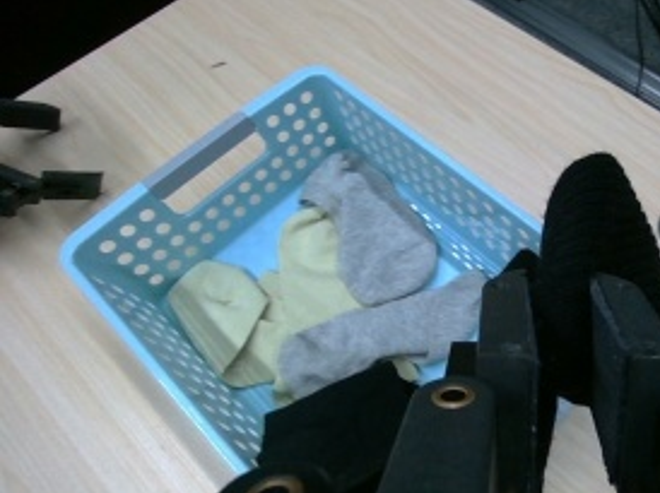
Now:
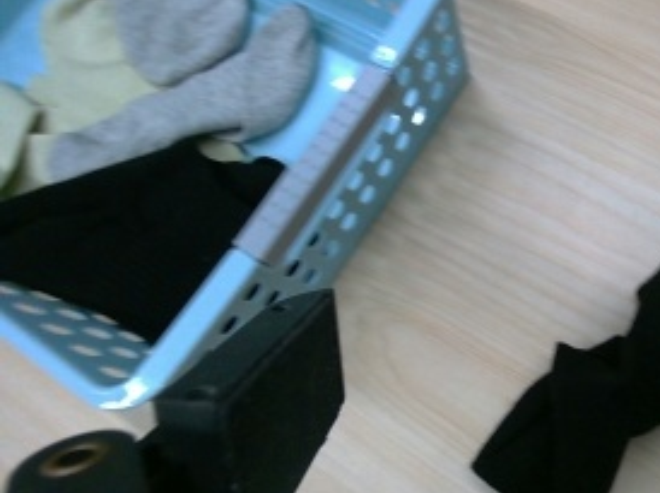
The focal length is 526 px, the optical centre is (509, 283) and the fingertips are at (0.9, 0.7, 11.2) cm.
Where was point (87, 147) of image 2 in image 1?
[313, 353]
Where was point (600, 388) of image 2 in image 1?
out of view
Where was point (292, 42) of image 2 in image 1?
[472, 298]
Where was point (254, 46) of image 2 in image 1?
[441, 293]
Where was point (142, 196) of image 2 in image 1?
[360, 413]
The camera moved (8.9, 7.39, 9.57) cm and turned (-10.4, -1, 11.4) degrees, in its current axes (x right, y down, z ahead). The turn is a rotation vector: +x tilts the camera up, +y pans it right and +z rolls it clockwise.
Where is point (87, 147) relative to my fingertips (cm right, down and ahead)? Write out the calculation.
Match in image 1: (313, 353)
Lens distortion: small
Without the rotation = (313, 353) rotated by (10.4, 1, -11.4) degrees = (334, 293)
Disparity in x = 334 - 87 = 247 px
Pixels from centre = 334 - 509 = -175 px
Depth = (focal length · move right - pixels from centre · move ahead) / disparity = (526 · 8.9 - (-175) · 9.57) / 247 = (4681.4 - (-1674.75)) / 247 = 6356.15 / 247 = 25.7 cm
Right of the camera ≈ -20.9 cm
Down from the camera ≈ -6.7 cm
From the fingertips = (right, down, depth) - fingertips = (-20.9, -6.7, 25.7) - (0.9, 0.7, 11.2) = (-21.8, -7.4, 14.5) cm
If I closed now, would that point be between the fingertips? no
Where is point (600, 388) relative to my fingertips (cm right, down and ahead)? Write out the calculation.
Match in image 1: out of view, so can't triangulate
Depth ≈ 19.8 cm
Right of the camera = (x - centre x) · depth / focal length = (600 - 509) · 19.8 / 526 = 3.4 cm
Down from the camera = (y - centre y) · depth / focal length = (388 - 283) · 19.8 / 526 = 4.0 cm
From the fingertips = (right, down, depth) - fingertips = (3.4, 4.0, 19.8) - (0.9, 0.7, 11.2) = (2.5, 3.3, 8.6) cm
If I closed now, would that point be between the fingertips? no
